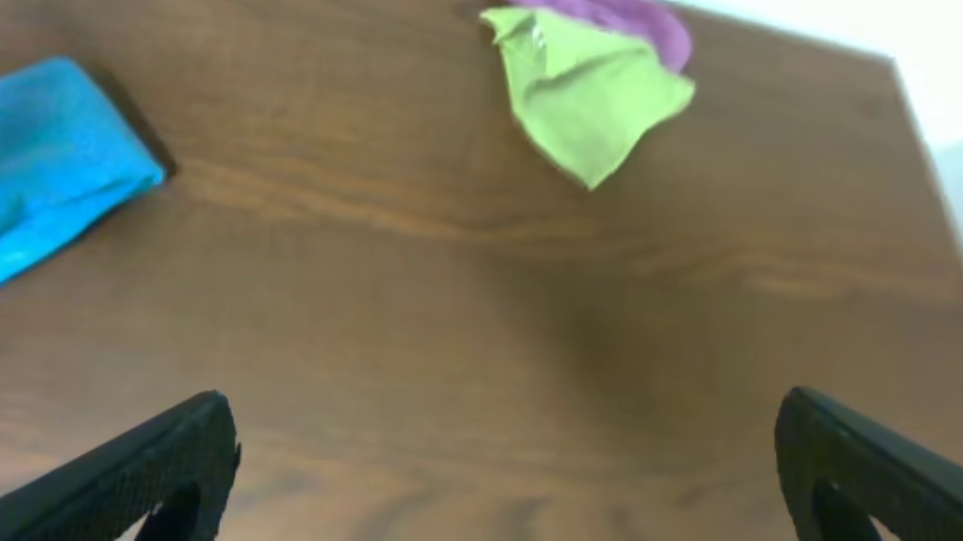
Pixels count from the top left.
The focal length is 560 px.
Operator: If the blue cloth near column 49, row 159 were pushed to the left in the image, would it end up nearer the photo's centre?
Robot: No.
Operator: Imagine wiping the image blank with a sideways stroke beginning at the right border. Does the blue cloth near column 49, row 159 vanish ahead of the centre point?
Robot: No.
